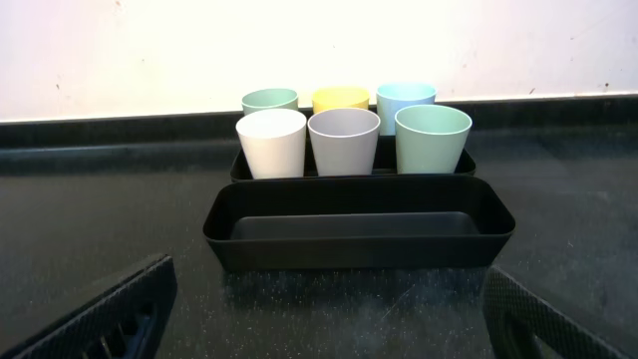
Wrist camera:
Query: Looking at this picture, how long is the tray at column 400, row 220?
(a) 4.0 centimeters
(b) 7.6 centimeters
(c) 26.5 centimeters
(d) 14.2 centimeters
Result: (c) 26.5 centimeters
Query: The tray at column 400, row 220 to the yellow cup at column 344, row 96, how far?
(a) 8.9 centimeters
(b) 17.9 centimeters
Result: (b) 17.9 centimeters
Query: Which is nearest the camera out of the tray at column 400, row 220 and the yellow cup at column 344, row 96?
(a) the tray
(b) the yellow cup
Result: (a) the tray
